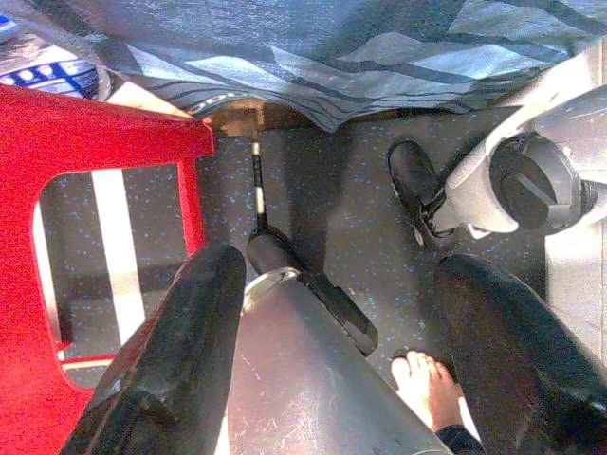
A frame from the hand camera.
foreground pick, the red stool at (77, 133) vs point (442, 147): The red stool at (77, 133).
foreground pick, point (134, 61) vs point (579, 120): Point (579, 120).
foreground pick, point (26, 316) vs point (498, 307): Point (498, 307).
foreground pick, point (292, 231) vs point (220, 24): Point (220, 24).
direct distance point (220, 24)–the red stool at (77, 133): 140 mm.
